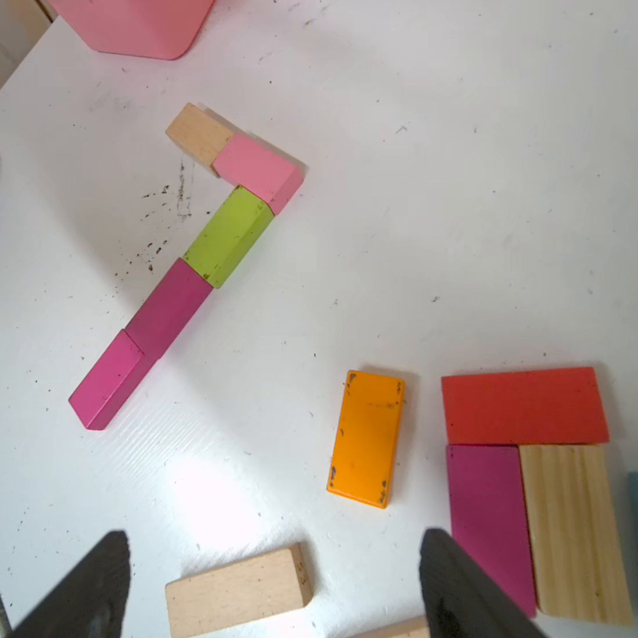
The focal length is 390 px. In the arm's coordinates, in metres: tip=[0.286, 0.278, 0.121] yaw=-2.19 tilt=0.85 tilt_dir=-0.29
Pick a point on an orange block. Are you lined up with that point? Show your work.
Orange block: at (362, 465)
Where the gripper would land if lowered straight down: (344, 518)
Gap right in the picture ≈ 0.012 m
Gap up in the picture ≈ 0.023 m
Picture right, in the arm's axes = (cos(yaw), sin(yaw)) = (cos(-2.19), sin(-2.19)) = (-0.580, -0.814)
Picture up, in the arm's axes = (-sin(yaw), cos(yaw)) = (0.814, -0.580)
Move = gap right × picture right + gap up × picture up = 0.012 × (-0.580, -0.814) + 0.023 × (0.814, -0.580) = (0.012, -0.023) m
Goal = tip + move = (0.286, 0.278) + (0.012, -0.023) = (0.298, 0.255) m
Distance to move = √(0.012² + (-0.023)²) = 0.026 m
Lined up (within 0.02 m)? 0.026 ≥ 0.02, so no
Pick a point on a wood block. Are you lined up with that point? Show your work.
Wood block: at (257, 588)
Where the gripper would land if lowered straight down: (344, 518)
Gap right in the picture ≈ -0.042 m
Gap up in the picture ≈ -0.030 m
Picture right, in the arm's axes = (cos(yaw), sin(yaw)) = (cos(-2.19), sin(-2.19)) = (-0.580, -0.814)
Picture up, in the arm's axes = (-sin(yaw), cos(yaw)) = (0.814, -0.580)
Move = gap right × picture right + gap up × picture up = -0.042 × (-0.580, -0.814) + (-0.030) × (0.814, -0.580) = (0.000, 0.052) m
Goal = tip + move = (0.286, 0.278) + (0.000, 0.052) = (0.286, 0.330) m
Distance to move = √(0.000² + 0.052²) = 0.052 m
Lined up (within 0.02 m)? 0.052 ≥ 0.02, so no
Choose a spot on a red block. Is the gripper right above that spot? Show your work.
Red block: at (543, 407)
Where the gripper would land if lowered straight down: (344, 518)
Gap right in the picture ≈ 0.089 m
Gap up in the picture ≈ 0.045 m
Picture right, in the arm's axes = (cos(yaw), sin(yaw)) = (cos(-2.19), sin(-2.19)) = (-0.580, -0.814)
Picture up, in the arm's axes = (-sin(yaw), cos(yaw)) = (0.814, -0.580)
Move = gap right × picture right + gap up × picture up = 0.089 × (-0.580, -0.814) + 0.045 × (0.814, -0.580) = (-0.015, -0.099) m
Goal = tip + move = (0.286, 0.278) + (-0.015, -0.099) = (0.271, 0.179) m
Distance to move = √((-0.015)² + (-0.099)²) = 0.100 m
Lined up (within 0.02 m)? 0.100 ≥ 0.02, so no
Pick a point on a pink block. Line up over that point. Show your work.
Pink block: at (246, 163)
Where the gripper would land if lowered straight down: (344, 518)
Gap right in the picture ≈ -0.052 m
Gap up in the picture ≈ 0.204 m
Picture right, in the arm's axes = (cos(yaw), sin(yaw)) = (cos(-2.19), sin(-2.19)) = (-0.580, -0.814)
Picture up, in the arm's axes = (-sin(yaw), cos(yaw)) = (0.814, -0.580)
Move = gap right × picture right + gap up × picture up = -0.052 × (-0.580, -0.814) + 0.204 × (0.814, -0.580) = (0.196, -0.076) m
Goal = tip + move = (0.286, 0.278) + (0.196, -0.076) = (0.482, 0.202) m
Distance to move = √(0.196² + (-0.076)²) = 0.210 m
Lined up to begin with (within 0.02 m)? 0.210 ≥ 0.02, so no
